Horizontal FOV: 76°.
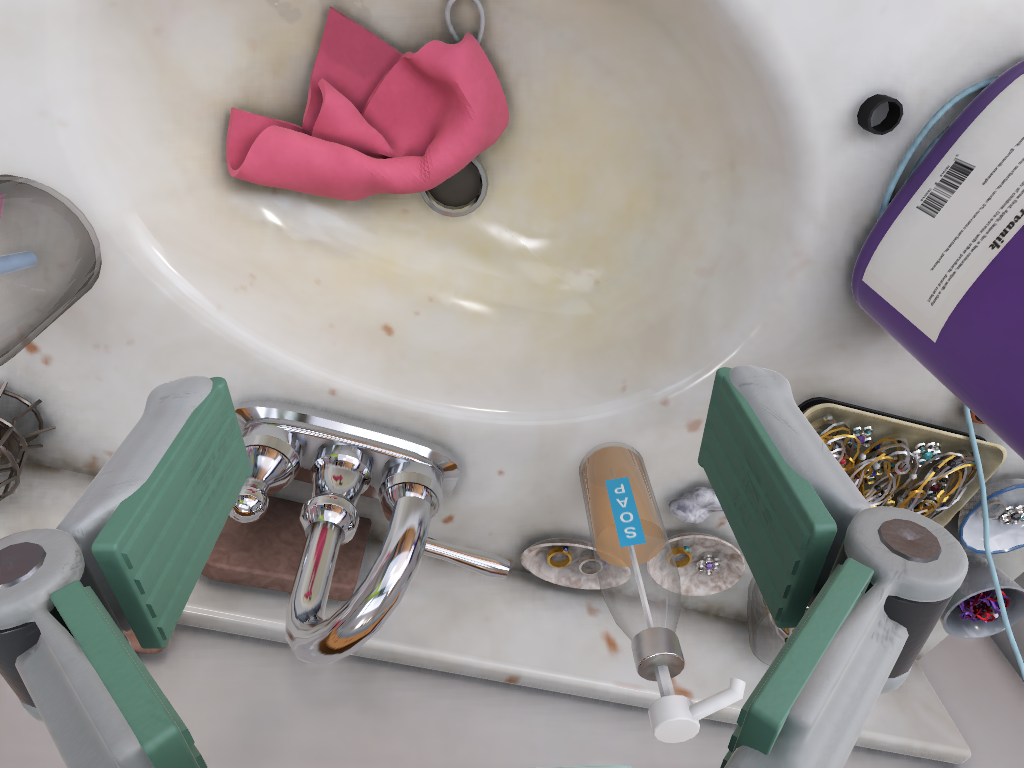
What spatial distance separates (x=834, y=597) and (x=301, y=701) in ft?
1.421

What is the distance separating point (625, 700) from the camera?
20.18 inches

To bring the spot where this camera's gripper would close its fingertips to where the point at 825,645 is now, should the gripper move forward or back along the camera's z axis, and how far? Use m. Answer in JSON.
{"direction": "back", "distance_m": 0.058}

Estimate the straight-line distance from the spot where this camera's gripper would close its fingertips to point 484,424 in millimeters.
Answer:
344

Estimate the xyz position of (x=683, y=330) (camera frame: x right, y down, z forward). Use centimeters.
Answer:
(12.7, -3.9, 48.1)

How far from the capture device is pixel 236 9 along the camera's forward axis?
392 millimetres

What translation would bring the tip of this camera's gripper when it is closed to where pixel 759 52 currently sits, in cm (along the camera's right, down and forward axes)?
(14.1, -18.6, 21.5)

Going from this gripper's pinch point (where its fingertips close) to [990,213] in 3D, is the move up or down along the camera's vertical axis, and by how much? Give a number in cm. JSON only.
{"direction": "up", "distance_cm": 9.0}

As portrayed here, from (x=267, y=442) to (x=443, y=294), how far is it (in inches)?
7.12

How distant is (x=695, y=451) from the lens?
497mm

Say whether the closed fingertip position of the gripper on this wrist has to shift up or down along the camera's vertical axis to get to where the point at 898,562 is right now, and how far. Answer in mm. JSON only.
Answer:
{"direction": "down", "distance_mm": 17}

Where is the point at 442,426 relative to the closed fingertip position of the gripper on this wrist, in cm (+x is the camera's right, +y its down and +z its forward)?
(-4.3, 2.4, 34.0)

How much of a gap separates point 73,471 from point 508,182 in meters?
0.391

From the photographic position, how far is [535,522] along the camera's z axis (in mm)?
532

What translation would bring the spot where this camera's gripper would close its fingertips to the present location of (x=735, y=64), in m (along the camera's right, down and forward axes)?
(0.135, -0.189, 0.235)

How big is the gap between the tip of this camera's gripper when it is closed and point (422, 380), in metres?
0.350

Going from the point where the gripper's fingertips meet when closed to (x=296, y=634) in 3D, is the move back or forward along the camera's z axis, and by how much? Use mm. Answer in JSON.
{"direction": "forward", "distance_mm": 195}

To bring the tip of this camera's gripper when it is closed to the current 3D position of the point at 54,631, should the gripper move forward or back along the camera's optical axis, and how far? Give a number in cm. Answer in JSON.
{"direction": "back", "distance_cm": 5.6}

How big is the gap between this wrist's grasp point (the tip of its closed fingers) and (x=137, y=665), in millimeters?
74

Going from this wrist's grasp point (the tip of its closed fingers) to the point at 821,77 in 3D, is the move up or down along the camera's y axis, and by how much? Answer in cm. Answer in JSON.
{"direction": "up", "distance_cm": 17.3}
